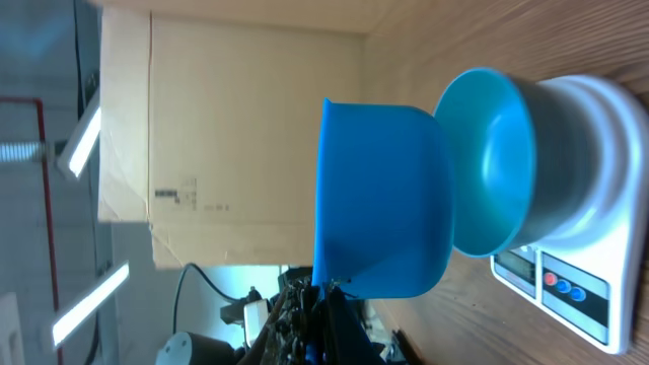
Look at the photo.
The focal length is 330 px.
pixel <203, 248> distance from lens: 0.99 m
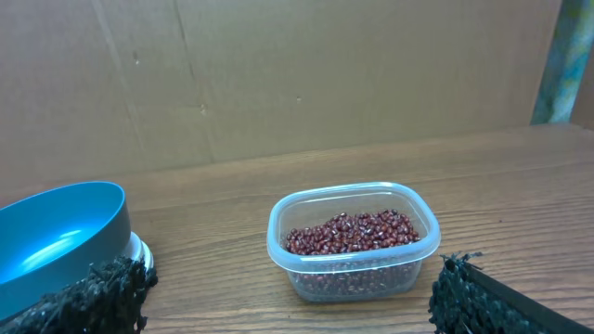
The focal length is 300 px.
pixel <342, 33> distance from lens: 0.55 m
